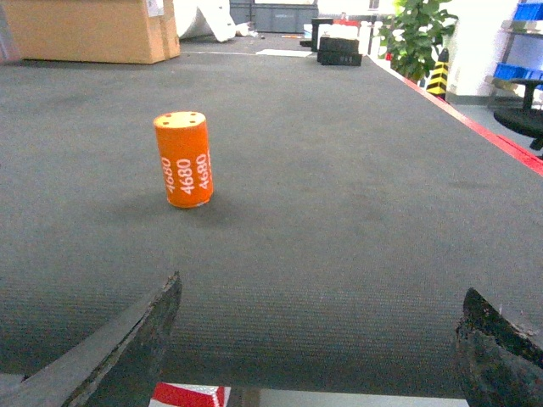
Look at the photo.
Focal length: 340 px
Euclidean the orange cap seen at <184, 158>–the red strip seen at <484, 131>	53 centimetres.
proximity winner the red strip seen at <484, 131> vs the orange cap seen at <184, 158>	The orange cap.
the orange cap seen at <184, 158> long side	9 centimetres.
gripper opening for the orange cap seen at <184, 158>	4 centimetres.
